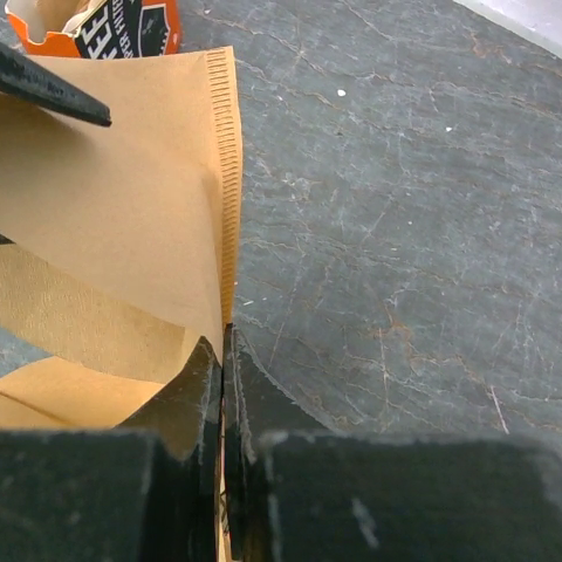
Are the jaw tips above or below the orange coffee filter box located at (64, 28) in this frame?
below
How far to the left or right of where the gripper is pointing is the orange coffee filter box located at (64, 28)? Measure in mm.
left by 106
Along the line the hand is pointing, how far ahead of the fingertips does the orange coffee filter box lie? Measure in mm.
255
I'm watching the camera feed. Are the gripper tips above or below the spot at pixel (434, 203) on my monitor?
below
